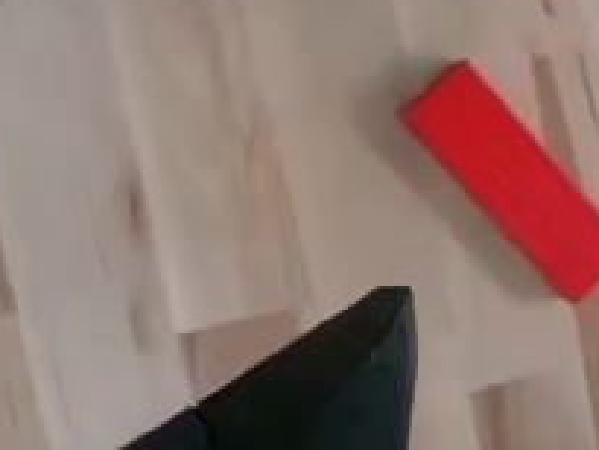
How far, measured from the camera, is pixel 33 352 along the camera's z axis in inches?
13.09

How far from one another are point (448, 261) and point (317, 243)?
4.6 cm

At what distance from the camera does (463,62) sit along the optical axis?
0.313 m

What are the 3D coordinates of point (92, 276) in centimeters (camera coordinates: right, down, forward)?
(-6.3, 1.6, 33.1)

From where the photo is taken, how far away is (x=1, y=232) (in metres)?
0.328

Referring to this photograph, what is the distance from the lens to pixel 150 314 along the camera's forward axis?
1.091 ft

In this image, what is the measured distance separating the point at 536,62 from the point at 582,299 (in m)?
0.089

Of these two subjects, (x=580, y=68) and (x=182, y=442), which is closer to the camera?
(x=182, y=442)

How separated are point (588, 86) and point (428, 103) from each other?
0.064 m

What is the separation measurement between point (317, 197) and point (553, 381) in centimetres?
10.9

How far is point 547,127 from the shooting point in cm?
33.1

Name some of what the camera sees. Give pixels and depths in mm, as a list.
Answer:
- red bar (512, 179): 318 mm

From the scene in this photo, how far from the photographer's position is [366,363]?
0.285ft

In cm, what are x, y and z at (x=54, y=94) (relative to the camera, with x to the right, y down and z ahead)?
(-7.3, -4.1, 32.4)

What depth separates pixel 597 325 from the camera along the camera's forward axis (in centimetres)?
34.0

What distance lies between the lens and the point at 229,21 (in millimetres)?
324
